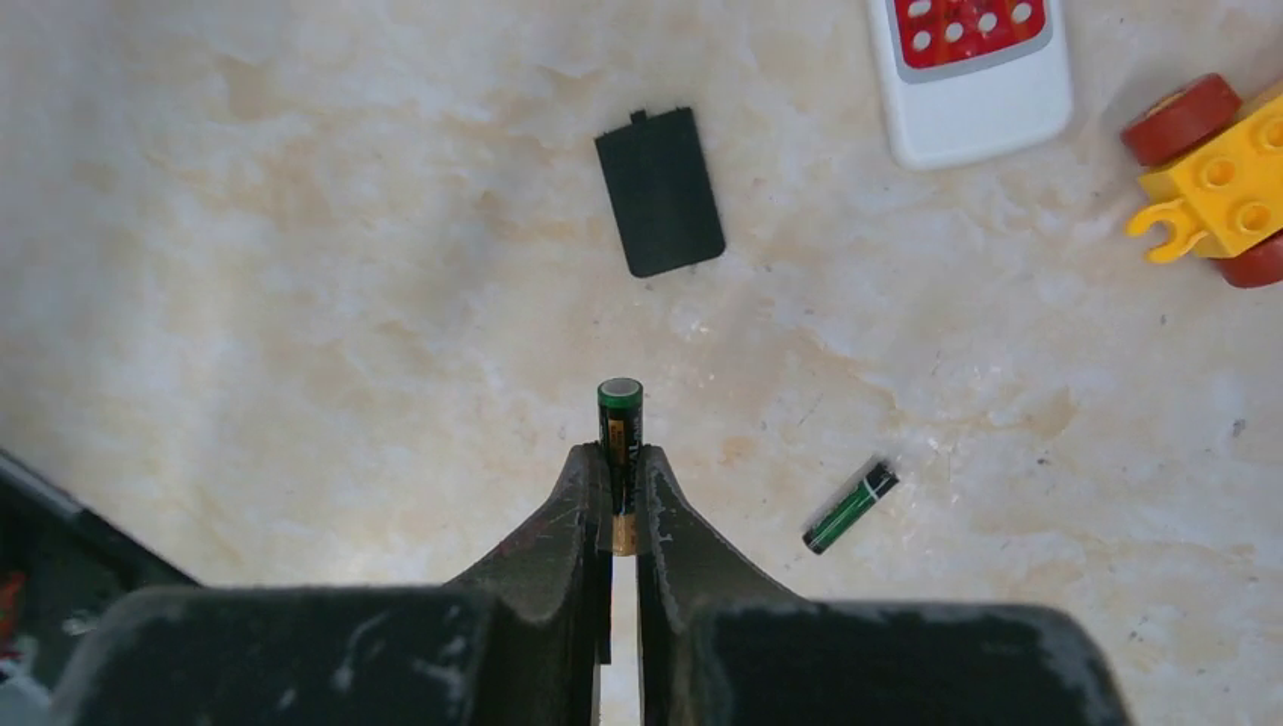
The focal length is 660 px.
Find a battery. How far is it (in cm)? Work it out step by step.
Position in the image: (861, 495)
Opposite edges: (809, 549), (890, 467)
Apparent size = sqrt((890 - 809)^2 + (549 - 467)^2) = 115 px
True size: about 4.4 cm
Depth = focal length * true size / apparent size = 660 * 4.4 / 115 = 25.3 cm
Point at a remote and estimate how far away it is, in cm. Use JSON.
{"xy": [973, 53], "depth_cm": 20.4}
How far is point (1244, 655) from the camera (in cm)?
22.9
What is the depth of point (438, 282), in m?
0.279
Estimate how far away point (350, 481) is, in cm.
30.6
